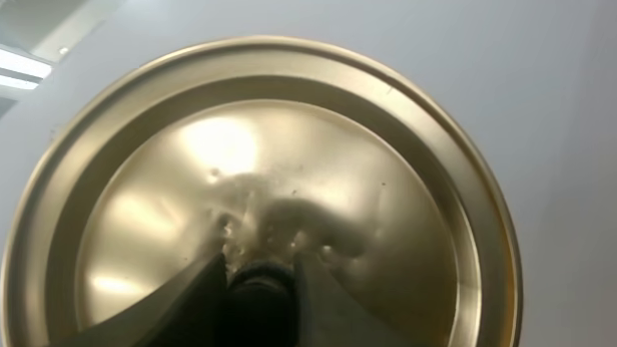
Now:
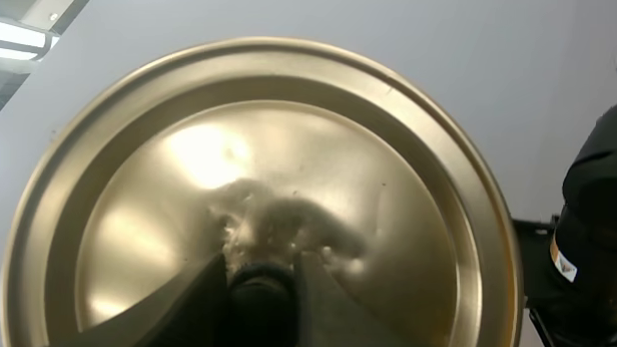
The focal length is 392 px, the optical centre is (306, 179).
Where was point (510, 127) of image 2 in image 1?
[513, 199]
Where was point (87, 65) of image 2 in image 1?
[72, 104]
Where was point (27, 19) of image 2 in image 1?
[37, 51]
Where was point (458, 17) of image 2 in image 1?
[462, 84]
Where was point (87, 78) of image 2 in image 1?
[70, 118]
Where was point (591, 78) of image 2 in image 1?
[596, 154]
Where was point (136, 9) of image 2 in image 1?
[131, 51]
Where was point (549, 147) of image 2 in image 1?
[553, 222]
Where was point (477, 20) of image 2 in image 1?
[481, 88]
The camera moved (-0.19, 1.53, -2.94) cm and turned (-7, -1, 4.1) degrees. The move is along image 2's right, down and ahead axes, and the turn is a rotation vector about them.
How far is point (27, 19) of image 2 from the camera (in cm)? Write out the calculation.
Same point in image 1: (37, 51)
Lens distortion: small
Without the rotation = (37, 51) rotated by (7, 1, -4.1) degrees = (24, 18)
Shift in x = 24 - 27 = -3 px, too small to triangulate
Estimated depth ≈ 283.0 cm
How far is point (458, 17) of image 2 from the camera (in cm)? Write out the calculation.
Same point in image 1: (462, 84)
Lens distortion: small
Without the rotation = (462, 84) rotated by (7, 1, -4.1) degrees = (467, 19)
Shift in x = 467 - 458 = 9 px, too small to triangulate
Estimated depth ≈ 45.0 cm
